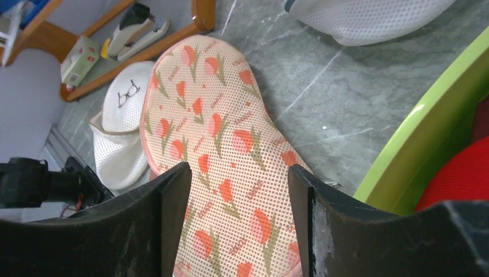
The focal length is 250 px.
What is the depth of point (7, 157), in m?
0.673
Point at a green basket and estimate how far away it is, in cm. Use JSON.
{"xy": [432, 135], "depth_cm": 16.6}
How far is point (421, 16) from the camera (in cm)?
20.0
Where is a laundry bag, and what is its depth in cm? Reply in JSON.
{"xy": [121, 164], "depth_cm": 42.7}
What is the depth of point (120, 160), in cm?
42.4
